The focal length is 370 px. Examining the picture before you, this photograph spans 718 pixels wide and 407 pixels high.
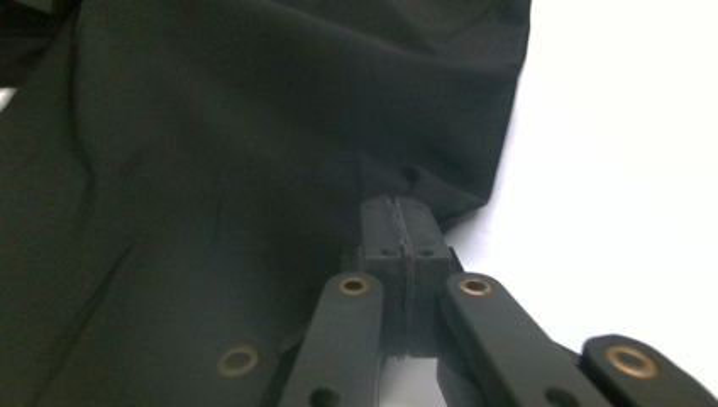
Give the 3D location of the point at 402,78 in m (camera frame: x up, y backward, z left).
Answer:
(0.056, -0.167, -0.020)

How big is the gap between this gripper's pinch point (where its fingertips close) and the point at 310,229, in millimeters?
35

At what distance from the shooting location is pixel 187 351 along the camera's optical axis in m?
0.107

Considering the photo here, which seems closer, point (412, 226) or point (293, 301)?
point (412, 226)

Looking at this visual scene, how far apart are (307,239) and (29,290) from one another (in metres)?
0.093

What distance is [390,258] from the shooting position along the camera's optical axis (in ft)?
0.252

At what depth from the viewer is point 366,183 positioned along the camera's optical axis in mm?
146

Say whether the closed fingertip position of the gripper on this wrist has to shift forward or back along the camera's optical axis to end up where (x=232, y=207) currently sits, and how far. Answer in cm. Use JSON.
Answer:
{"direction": "forward", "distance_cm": 3.0}

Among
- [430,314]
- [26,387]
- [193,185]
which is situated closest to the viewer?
[430,314]

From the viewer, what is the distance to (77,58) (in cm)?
16.7

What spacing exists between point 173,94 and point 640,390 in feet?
0.600

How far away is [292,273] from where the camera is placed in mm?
127

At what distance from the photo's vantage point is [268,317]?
0.115m

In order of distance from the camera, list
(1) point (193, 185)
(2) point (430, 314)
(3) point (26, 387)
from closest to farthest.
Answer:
1. (2) point (430, 314)
2. (3) point (26, 387)
3. (1) point (193, 185)

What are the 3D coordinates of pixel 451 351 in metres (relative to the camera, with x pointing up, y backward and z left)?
(-0.028, -0.069, -0.017)

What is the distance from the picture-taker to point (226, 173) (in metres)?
0.150

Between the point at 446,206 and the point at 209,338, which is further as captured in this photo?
the point at 446,206

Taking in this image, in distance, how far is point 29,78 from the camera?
171 mm

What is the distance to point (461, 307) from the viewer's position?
0.063 meters

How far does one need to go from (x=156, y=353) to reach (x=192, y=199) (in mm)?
60

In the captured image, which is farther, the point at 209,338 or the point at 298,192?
the point at 298,192

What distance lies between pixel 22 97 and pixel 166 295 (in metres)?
0.130

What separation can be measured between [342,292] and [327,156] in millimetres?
93

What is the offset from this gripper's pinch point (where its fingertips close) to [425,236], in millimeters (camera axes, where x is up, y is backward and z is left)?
(-1, 28, -7)

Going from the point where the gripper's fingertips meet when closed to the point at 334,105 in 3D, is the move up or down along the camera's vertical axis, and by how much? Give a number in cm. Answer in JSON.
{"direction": "up", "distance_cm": 4.9}

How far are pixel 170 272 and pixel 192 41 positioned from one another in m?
0.107

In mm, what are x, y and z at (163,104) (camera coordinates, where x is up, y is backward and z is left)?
(44, -164, 87)
